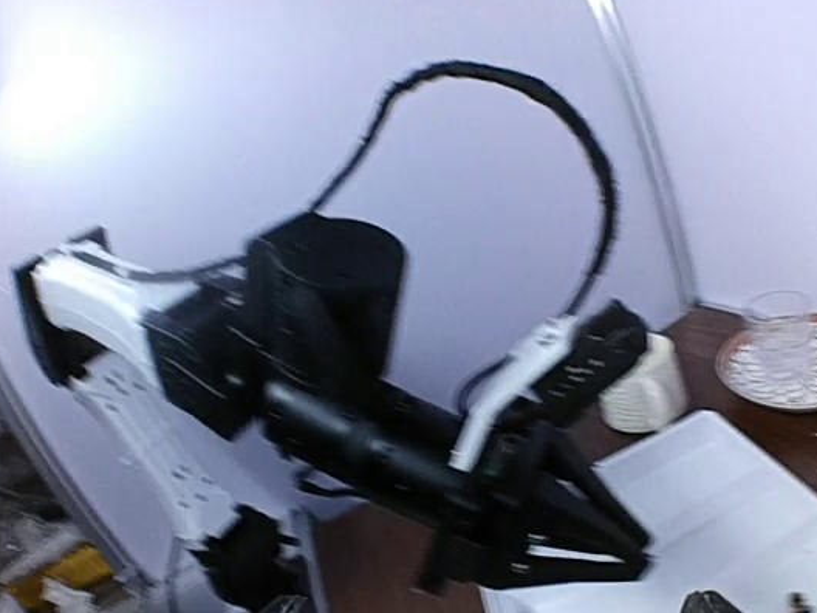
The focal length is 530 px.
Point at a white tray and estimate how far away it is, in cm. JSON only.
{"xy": [740, 530], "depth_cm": 41.0}
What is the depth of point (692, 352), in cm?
71.3
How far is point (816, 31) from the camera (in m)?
0.439
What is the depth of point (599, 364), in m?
0.200
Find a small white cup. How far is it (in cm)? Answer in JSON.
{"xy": [647, 398], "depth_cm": 56.5}
